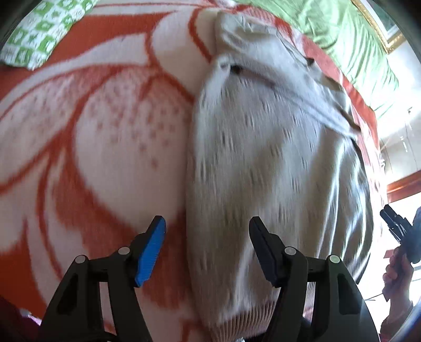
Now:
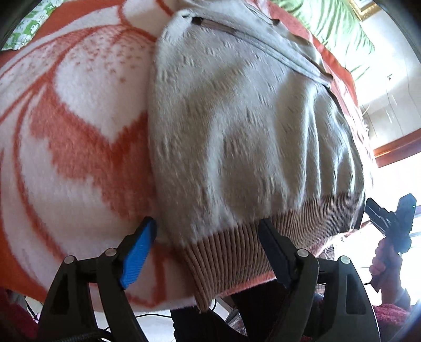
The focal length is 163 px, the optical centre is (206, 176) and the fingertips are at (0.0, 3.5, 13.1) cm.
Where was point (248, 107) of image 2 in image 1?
[281, 201]
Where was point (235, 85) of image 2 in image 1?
[272, 173]
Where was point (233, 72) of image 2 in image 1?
[272, 153]
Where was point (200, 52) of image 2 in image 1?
[239, 123]
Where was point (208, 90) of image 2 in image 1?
[246, 189]
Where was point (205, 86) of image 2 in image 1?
[244, 182]
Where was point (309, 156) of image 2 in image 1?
[324, 239]
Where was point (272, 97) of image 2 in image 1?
[304, 176]
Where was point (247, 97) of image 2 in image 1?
[282, 187]
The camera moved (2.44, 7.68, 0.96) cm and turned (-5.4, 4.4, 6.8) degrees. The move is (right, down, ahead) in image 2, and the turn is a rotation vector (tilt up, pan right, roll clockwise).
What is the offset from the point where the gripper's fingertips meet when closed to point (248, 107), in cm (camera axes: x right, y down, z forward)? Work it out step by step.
Same point in image 1: (281, 201)
Lens distortion: too large to triangulate
Depth by eye ≈ 15.9 cm
Right of the camera ≈ 4.4 cm
Down from the camera ≈ -7.4 cm
From the fingertips = (right, down, depth) − fingertips = (4.4, -7.4, 15.9) − (0.0, 3.5, 13.1) = (4.4, -10.9, 2.8) cm
Would closing now pinch that exact spot? no
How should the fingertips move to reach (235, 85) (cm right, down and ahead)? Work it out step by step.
Same point in image 1: (272, 173)
Lens distortion: too large to triangulate
Depth by eye ≈ 16.0 cm
Right of the camera ≈ 3.2 cm
Down from the camera ≈ -10.3 cm
From the fingertips = (right, down, depth) − fingertips = (3.2, -10.3, 16.0) − (0.0, 3.5, 13.1) = (3.2, -13.8, 2.9) cm
Would closing now pinch that exact spot? no
